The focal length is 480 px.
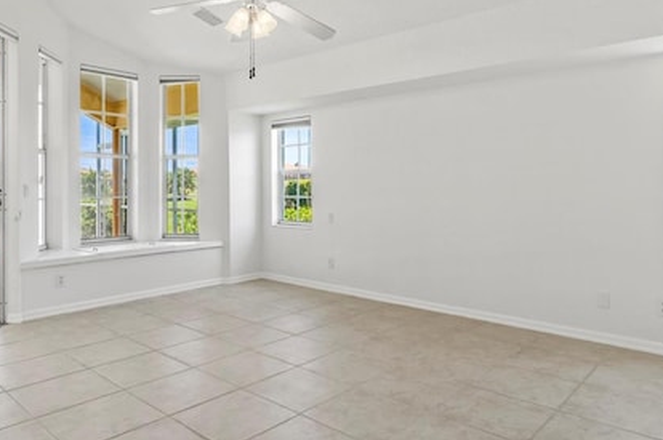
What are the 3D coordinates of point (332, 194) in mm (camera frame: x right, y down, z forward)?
(-1, -324, 5983)

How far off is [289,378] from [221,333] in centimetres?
117

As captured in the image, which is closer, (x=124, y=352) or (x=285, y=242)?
(x=124, y=352)

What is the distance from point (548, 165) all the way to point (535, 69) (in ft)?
2.80

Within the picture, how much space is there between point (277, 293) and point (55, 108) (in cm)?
326

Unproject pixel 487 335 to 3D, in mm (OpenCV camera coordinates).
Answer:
(1342, 991, 4351)

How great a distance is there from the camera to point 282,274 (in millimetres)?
6616

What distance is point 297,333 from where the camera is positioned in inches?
168

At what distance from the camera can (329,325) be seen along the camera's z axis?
455cm

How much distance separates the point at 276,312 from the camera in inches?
195

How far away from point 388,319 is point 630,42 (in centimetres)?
303

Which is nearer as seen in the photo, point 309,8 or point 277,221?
point 309,8

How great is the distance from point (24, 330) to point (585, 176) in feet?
16.4

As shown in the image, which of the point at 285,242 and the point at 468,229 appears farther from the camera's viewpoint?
the point at 285,242

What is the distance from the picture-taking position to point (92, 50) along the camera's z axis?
17.5ft

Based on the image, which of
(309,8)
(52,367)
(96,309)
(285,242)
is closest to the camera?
(52,367)

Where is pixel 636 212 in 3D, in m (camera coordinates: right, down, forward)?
(2.42, -0.07, 4.02)

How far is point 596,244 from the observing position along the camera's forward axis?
13.9 ft

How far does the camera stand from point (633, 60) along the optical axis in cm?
395

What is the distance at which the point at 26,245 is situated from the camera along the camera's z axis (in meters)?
4.43

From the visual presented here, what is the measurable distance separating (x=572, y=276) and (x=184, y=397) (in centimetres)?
333

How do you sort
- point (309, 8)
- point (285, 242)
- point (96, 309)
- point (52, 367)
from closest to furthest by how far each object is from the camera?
point (52, 367) < point (309, 8) < point (96, 309) < point (285, 242)

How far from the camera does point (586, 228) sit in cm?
426
